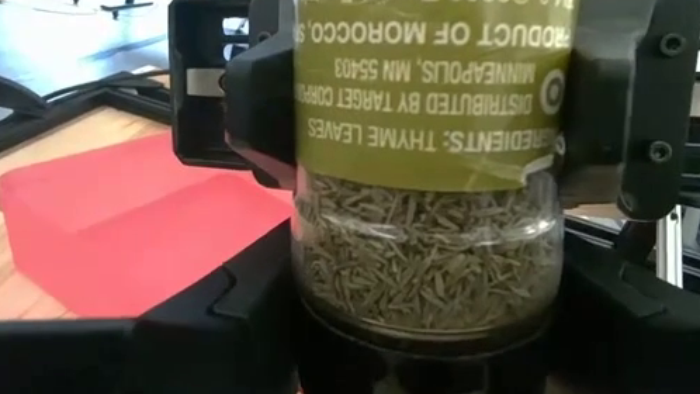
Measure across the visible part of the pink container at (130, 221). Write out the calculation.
True span ≈ 24.5 cm
Edge pixels: (15, 257), (281, 192)
Apparent span = sqrt((281 - 15)^2 + (257 - 192)^2) = 274 px
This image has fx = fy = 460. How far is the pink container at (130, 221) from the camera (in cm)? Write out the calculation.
Depth = focal length * true span / apparent span = 460 * 24.5 / 274 = 41.1 cm
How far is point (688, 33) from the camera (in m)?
0.10
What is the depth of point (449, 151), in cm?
6.4
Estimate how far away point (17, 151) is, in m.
0.43
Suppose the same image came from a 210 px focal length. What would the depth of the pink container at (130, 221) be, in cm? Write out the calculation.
Depth = focal length * true span / apparent span = 210 * 24.5 / 274 = 18.8 cm
